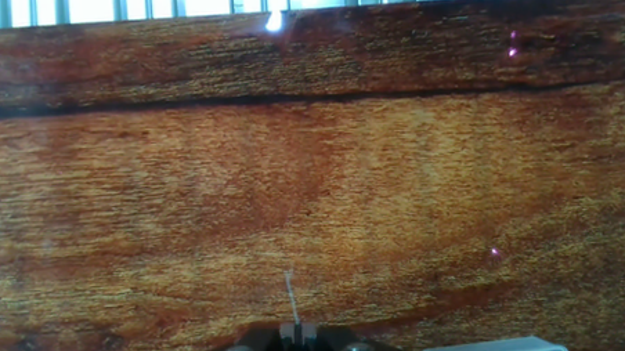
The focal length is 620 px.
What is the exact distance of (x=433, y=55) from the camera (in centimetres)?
43.1

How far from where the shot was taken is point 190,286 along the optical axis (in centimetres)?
42.9

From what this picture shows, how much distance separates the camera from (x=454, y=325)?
16.90 inches

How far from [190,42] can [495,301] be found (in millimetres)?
276

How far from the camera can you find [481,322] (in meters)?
0.429

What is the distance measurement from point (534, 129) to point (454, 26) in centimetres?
9.0

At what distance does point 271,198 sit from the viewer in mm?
430

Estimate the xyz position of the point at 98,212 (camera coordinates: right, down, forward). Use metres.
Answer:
(-0.147, 0.025, 0.430)

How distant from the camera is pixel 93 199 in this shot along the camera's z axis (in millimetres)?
430

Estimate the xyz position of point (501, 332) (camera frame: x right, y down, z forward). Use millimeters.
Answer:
(128, 107, 429)

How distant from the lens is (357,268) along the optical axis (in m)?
0.429

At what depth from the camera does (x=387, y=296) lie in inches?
16.90

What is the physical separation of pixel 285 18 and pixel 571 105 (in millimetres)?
206

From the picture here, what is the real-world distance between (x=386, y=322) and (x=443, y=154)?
0.122 m

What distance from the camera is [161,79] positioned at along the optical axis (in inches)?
16.95

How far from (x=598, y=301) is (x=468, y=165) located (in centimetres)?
12.7

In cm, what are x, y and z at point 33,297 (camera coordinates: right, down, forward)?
(-19.0, 8.3, 42.9)

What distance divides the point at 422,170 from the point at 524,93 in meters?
0.088
